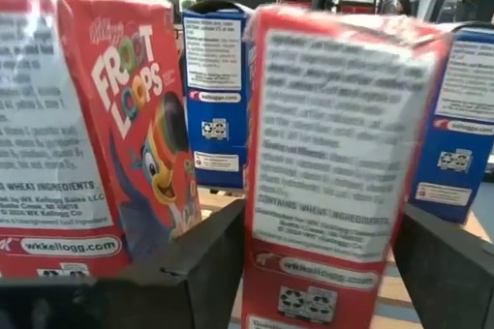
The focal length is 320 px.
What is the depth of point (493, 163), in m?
0.695
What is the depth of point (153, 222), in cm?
10.2
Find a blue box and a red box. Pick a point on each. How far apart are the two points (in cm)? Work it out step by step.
Blue box: at (486, 52), depth ≈ 16.1 cm
Red box: at (347, 69), depth ≈ 6.5 cm
Difference in the image plane ≈ 9.7 cm
Depth difference = 16.1 − 6.5 = 9.6 cm
Straight-line distance = √(difference in the image plane² + depth difference²) = √(9.7² + 9.6²) = 13.6 cm
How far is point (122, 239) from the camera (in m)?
0.086
